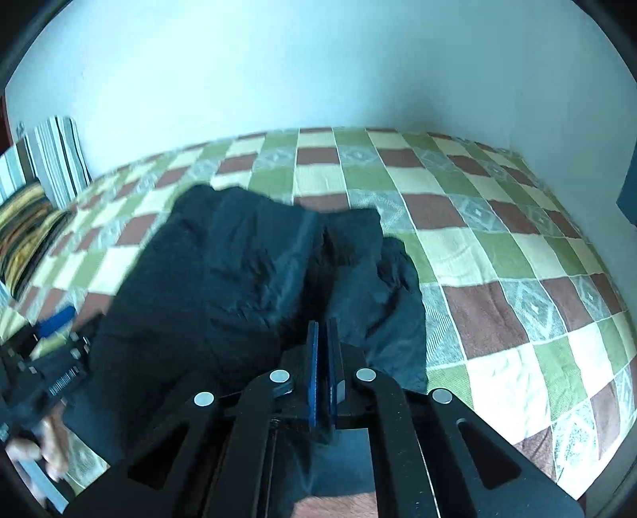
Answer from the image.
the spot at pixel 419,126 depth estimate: 65 centimeters
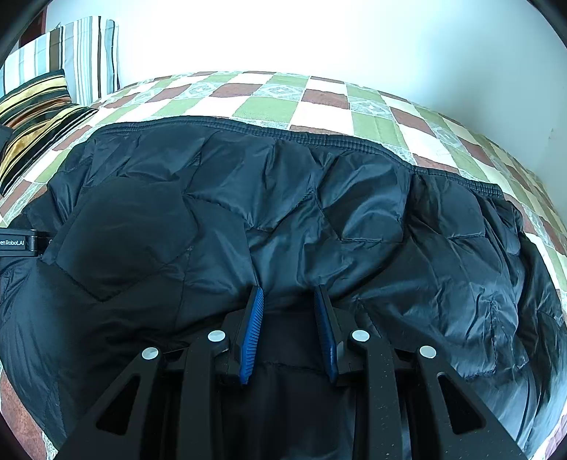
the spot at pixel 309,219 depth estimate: 14 centimeters
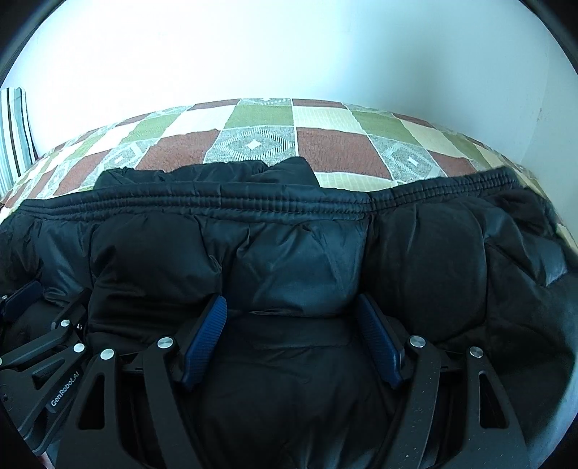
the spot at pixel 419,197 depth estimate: 13 centimeters
